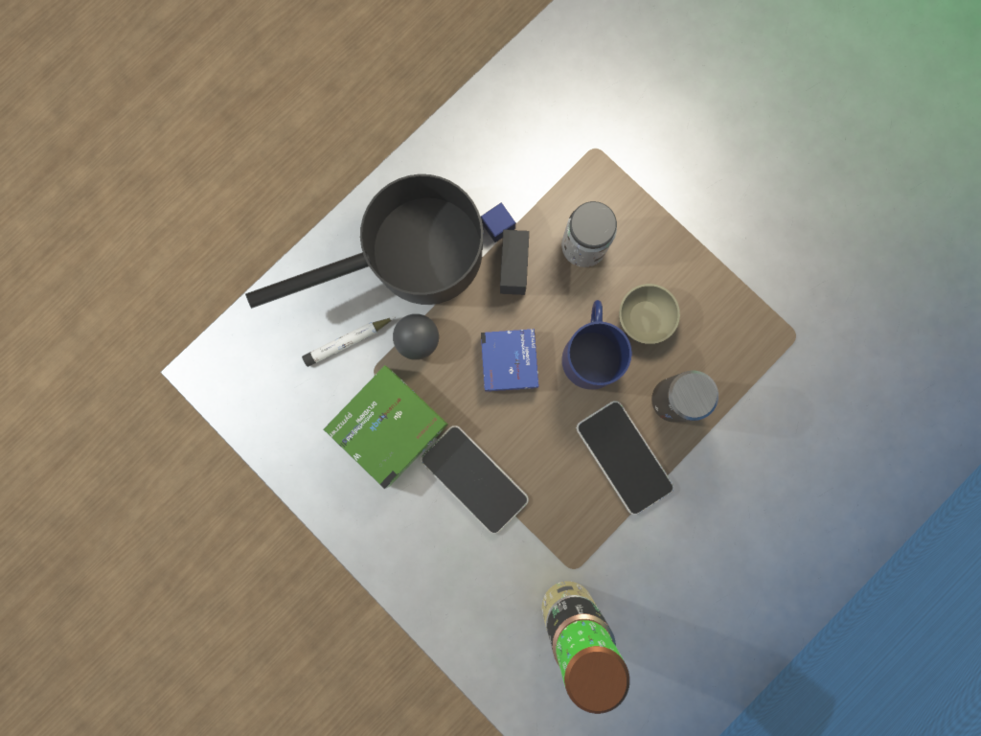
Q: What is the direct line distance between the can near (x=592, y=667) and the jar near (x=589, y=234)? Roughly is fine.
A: 549 mm
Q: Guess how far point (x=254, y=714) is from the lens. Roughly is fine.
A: 1901 mm
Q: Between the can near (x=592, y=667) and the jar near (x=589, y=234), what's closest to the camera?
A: The can
